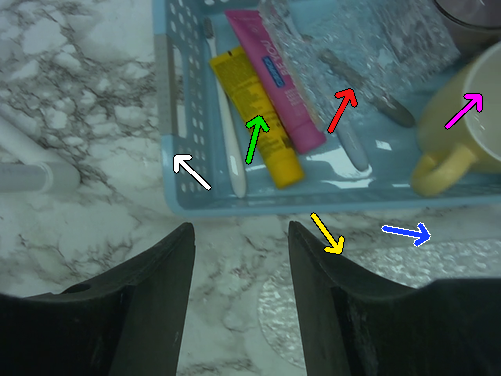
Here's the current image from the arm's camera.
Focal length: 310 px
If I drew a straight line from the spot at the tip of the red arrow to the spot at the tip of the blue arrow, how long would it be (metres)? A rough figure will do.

Roughly 0.16 metres

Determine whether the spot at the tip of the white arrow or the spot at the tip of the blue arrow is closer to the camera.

The spot at the tip of the white arrow

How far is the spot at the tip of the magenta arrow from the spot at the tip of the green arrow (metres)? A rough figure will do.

Roughly 0.19 metres

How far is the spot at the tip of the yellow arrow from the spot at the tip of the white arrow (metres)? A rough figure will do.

Roughly 0.18 metres

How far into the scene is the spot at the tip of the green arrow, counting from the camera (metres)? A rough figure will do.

Roughly 0.28 metres

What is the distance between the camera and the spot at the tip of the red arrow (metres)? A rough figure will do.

Roughly 0.29 metres

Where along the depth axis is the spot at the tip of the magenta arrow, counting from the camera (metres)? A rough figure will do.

Roughly 0.25 metres

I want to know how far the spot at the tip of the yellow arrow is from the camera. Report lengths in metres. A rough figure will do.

Roughly 0.30 metres

